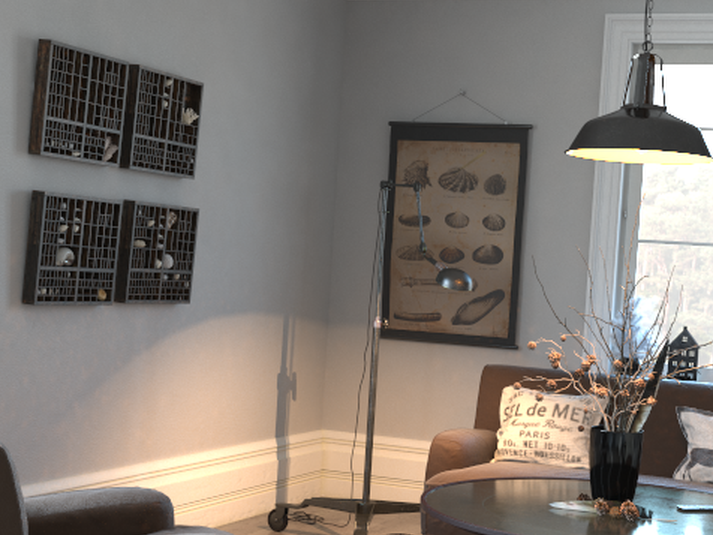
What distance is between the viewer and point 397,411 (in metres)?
6.99

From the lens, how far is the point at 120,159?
5443 millimetres

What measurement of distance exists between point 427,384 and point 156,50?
7.55 feet

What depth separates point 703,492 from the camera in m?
4.81

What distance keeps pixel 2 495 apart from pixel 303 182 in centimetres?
391

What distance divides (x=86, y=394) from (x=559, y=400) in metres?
2.01

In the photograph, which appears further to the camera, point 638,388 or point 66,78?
point 66,78

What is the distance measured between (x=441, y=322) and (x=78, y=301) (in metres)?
2.25

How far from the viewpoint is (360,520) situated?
18.6 ft

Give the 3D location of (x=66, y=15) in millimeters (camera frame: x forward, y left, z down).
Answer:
(5123, 1069, -932)

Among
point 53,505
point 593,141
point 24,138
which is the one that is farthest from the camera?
point 24,138

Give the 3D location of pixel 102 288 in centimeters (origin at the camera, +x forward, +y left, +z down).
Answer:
(530, 98, 9)

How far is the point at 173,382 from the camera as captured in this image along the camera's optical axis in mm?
5878

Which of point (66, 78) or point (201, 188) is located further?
point (201, 188)

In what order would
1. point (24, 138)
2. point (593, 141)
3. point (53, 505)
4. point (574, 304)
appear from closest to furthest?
point (53, 505) → point (593, 141) → point (24, 138) → point (574, 304)

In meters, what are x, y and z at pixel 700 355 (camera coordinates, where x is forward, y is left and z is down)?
(6.34, -1.67, 0.43)

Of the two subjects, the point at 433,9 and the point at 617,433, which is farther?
the point at 433,9

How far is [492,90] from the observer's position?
268 inches

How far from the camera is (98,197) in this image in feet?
17.5

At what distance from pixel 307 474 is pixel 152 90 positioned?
2.39 metres

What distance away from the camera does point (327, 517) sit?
257 inches

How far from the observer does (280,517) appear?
6.11 metres

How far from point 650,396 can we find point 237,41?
284cm
